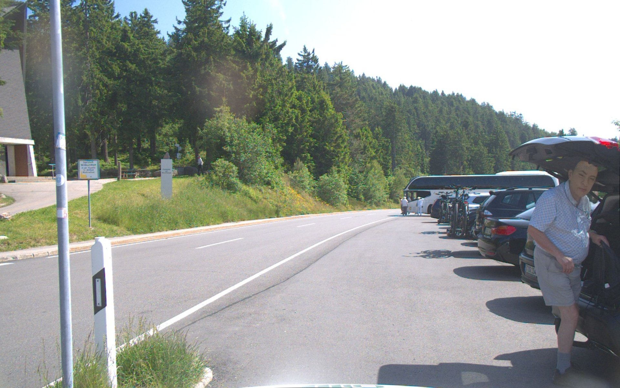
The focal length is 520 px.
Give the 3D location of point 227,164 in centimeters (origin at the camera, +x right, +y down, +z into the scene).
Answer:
(-679, -199, 4057)

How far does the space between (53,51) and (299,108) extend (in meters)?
75.6

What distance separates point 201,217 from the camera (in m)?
31.2

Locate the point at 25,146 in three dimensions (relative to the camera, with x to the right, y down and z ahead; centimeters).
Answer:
(-2314, -337, 4160)

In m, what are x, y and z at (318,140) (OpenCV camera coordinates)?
(0.50, -6.85, 74.32)

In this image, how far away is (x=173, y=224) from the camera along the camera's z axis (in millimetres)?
27595

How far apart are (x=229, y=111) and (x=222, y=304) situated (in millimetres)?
42697

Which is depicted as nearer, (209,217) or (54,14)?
(54,14)

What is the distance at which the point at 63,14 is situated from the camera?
9.79 feet

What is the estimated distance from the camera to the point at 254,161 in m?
45.2

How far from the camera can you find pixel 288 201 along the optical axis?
49221 mm

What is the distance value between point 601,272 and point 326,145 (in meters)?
69.9

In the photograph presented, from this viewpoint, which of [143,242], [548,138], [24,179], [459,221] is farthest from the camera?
[24,179]

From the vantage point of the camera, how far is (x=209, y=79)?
57.0 m

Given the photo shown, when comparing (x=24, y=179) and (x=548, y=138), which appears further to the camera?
(x=24, y=179)

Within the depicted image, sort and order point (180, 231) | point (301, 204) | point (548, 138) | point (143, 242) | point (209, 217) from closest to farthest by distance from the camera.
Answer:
point (548, 138), point (143, 242), point (180, 231), point (209, 217), point (301, 204)

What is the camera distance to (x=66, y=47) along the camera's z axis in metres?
3.25

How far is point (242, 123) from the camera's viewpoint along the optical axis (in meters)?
46.8

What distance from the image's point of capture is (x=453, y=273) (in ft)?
32.7

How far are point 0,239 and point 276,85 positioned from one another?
4327 centimetres

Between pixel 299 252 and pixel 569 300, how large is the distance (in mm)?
10113

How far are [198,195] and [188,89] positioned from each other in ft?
91.8

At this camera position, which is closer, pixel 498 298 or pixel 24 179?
pixel 498 298
